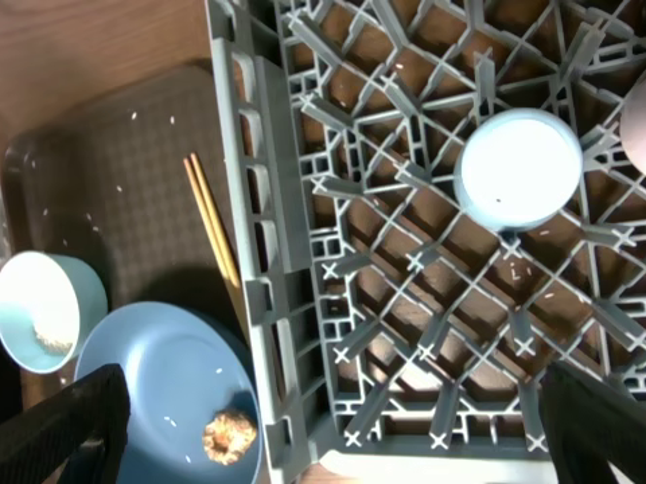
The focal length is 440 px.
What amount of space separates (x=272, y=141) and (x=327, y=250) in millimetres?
95

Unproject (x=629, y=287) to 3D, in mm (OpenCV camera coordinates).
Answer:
(200, 30, 277)

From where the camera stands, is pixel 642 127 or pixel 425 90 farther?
pixel 425 90

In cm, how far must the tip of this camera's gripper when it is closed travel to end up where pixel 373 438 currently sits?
28.5

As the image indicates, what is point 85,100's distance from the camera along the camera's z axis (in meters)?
0.458

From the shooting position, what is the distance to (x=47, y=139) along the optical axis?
47.9 centimetres

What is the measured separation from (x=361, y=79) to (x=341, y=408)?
0.265 m

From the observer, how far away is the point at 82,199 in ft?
1.522

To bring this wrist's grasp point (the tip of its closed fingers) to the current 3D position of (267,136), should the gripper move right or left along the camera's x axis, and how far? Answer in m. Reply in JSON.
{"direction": "left", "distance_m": 0.043}

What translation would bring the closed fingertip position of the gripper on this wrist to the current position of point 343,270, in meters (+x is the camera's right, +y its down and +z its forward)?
(0.011, -0.016, 0.189)

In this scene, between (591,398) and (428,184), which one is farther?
(428,184)

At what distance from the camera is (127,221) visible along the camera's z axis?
0.443 metres

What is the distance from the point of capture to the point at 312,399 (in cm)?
34.4

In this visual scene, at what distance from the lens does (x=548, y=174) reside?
208 millimetres

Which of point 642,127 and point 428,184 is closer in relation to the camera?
point 642,127

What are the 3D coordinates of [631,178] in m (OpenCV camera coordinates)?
(0.199, -0.041, 0.272)

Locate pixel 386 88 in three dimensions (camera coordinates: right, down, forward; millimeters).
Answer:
(38, -90, 254)

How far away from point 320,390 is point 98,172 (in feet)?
1.030

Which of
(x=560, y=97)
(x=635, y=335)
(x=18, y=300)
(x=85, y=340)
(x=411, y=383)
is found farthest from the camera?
(x=18, y=300)

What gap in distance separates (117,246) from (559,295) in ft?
1.324

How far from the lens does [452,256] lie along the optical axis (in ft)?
1.070

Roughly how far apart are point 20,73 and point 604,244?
0.592 metres

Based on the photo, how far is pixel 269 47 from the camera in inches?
13.74

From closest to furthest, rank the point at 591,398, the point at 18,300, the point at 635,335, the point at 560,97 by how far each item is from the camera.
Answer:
the point at 591,398, the point at 635,335, the point at 560,97, the point at 18,300

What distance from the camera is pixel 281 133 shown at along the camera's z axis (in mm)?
340

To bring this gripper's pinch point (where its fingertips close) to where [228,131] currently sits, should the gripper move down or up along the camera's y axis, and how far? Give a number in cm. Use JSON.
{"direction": "up", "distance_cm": 10.6}

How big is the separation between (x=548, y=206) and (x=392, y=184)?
13.8cm
